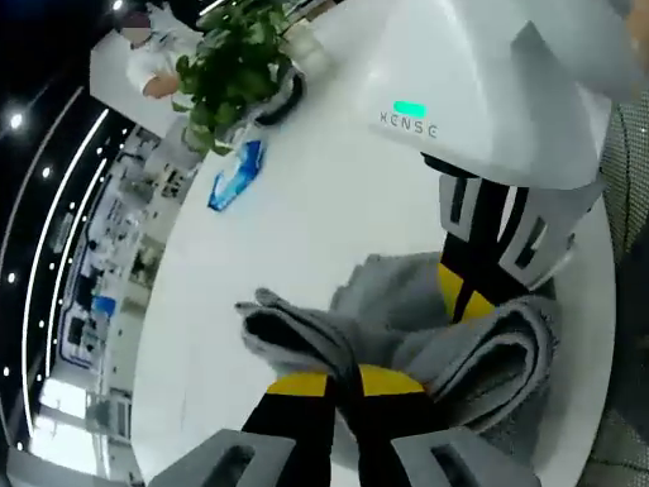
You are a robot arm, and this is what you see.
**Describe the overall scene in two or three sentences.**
Two grippers with black and yellow fingers are handling a grey cloth on a white tabletop. A leafy green plant and a blue item are also on the table. Behind it is a large indoor space with a dark ceiling and bright lights, and a person in a light top is near the plant.

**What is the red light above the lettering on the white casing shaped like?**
The light is green, and it's a small bar.

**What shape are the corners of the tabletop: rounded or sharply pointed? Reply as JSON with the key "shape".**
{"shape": "rounded"}

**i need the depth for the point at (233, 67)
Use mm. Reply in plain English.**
It's 434 millimeters away.

